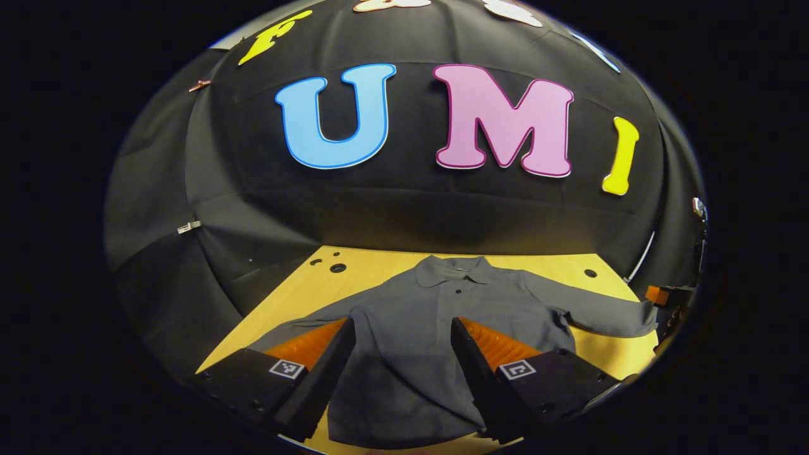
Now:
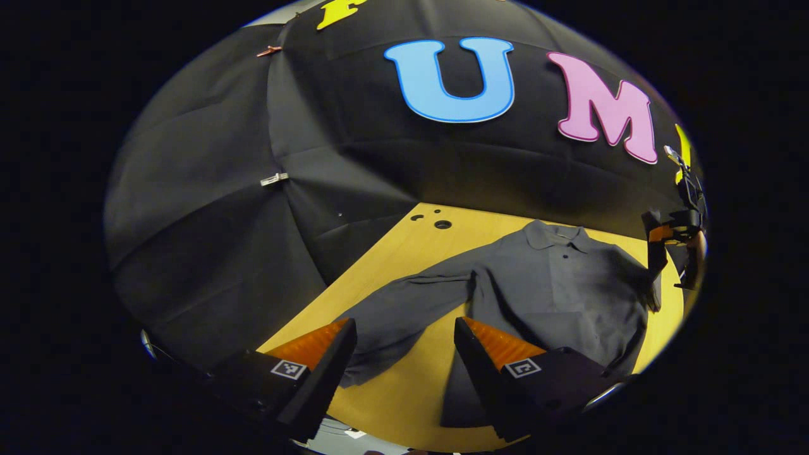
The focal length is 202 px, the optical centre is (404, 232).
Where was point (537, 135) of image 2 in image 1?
[415, 170]
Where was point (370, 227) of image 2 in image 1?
[277, 270]
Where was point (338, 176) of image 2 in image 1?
[243, 223]
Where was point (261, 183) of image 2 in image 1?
[178, 231]
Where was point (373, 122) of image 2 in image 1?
[267, 170]
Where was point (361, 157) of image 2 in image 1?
[262, 204]
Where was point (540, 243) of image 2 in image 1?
[429, 281]
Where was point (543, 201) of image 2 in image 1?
[436, 235]
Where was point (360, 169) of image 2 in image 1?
[262, 215]
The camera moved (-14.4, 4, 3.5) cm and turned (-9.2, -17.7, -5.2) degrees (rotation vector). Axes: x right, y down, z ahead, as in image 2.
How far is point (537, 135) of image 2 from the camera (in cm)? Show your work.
In image 1: (415, 170)
Lens distortion: too large to triangulate
Estimated depth ≈ 35.8 cm
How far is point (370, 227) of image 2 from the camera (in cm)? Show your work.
In image 1: (277, 270)
Lens distortion: too large to triangulate
Estimated depth ≈ 77.3 cm
